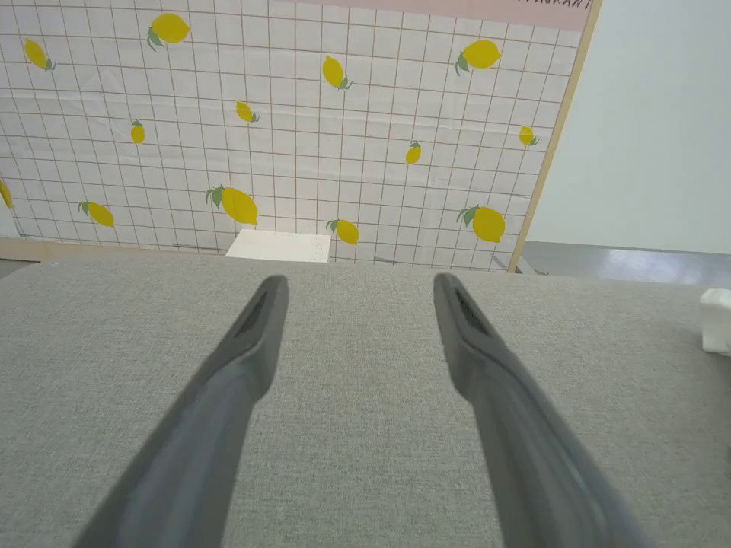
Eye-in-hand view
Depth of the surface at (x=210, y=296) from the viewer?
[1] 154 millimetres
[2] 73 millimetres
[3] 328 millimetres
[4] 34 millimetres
[3] 328 millimetres
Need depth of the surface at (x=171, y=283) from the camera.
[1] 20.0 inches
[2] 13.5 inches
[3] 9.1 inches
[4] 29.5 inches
[2] 13.5 inches
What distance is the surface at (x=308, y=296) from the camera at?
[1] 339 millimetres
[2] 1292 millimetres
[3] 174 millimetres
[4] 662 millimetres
[1] 339 millimetres
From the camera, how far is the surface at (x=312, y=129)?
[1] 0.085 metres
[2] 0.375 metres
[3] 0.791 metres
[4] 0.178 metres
[3] 0.791 metres
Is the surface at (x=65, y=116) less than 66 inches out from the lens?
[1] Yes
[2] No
[1] Yes
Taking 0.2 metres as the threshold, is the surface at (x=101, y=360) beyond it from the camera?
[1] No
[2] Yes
[2] Yes
